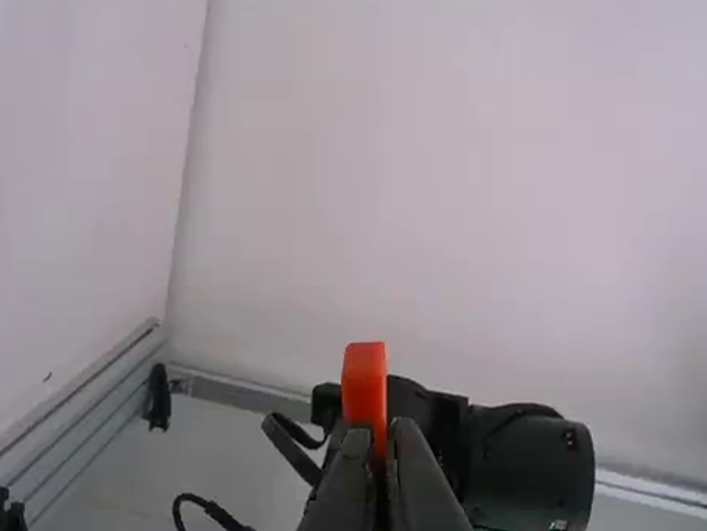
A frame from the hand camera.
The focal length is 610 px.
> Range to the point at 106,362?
83.1 centimeters.
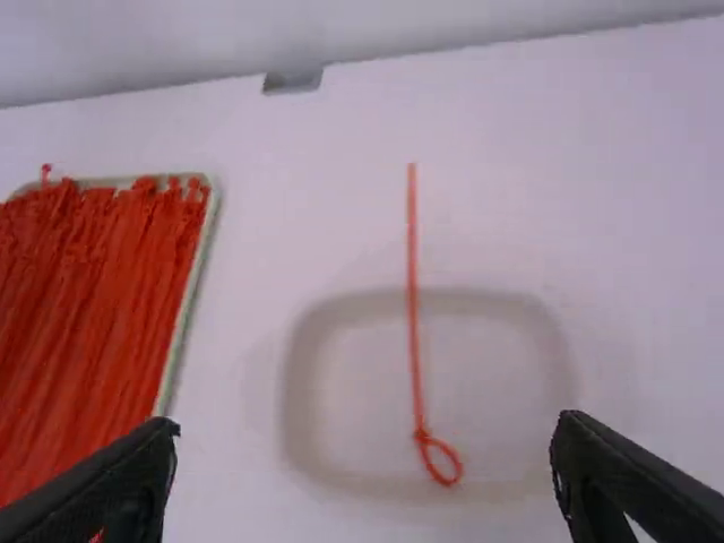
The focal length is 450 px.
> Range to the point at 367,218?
37.6 centimeters.
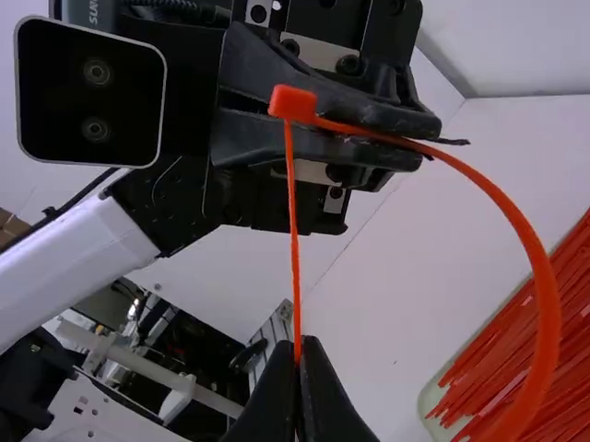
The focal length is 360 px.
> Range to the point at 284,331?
79.4 centimeters.
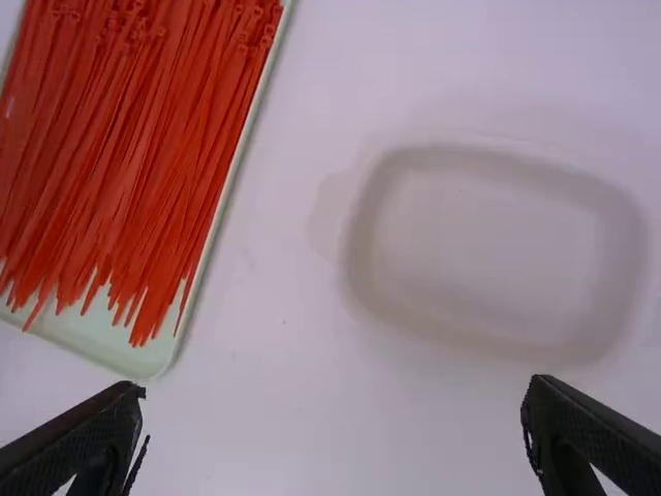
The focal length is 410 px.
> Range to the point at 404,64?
32.0 centimeters.
